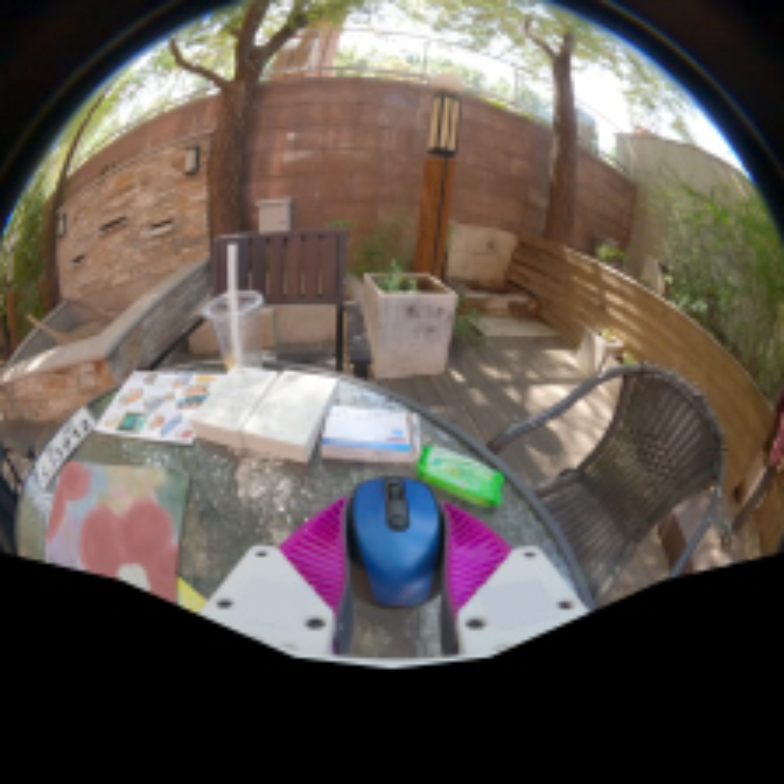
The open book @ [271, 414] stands 2.7 centimeters high.
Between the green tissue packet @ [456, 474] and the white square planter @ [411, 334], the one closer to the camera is the green tissue packet.
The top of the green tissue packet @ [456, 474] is 1.7 centimeters above the table.
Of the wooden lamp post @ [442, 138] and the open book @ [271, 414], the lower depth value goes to the open book.
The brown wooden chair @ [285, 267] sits 93.0 centimeters from the camera.
